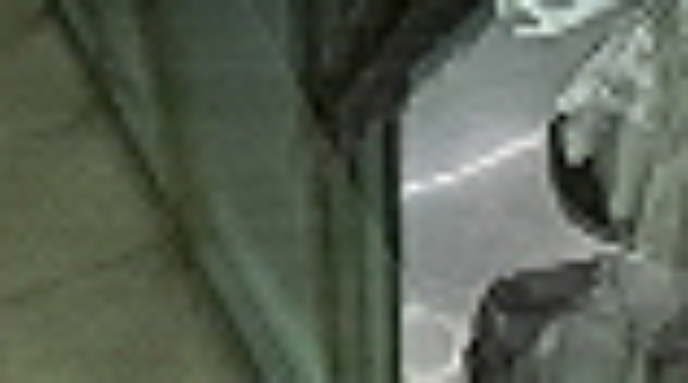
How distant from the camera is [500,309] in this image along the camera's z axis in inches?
67.92

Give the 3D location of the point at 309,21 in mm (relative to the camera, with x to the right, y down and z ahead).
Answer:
(-33, -160, 734)

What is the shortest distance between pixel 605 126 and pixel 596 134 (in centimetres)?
2.5

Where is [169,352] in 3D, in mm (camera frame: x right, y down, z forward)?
(-410, 378, 1836)

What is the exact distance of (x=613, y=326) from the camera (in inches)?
52.94

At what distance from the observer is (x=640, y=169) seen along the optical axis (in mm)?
1218

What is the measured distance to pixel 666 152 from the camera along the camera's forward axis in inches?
46.34

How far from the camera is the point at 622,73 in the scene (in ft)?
3.997

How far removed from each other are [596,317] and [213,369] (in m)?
0.839

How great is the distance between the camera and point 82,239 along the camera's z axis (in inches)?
84.11

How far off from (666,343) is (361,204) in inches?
27.13

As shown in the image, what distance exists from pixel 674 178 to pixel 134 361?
1.211 m

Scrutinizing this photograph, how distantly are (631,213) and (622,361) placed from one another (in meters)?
0.257

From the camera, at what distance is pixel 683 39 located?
3.663ft

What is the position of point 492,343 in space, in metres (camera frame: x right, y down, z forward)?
(0.293, 0.309, 1.704)

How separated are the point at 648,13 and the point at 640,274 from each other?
38.8cm

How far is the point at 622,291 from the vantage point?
130.1 cm

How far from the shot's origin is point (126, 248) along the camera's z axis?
210.3 centimetres
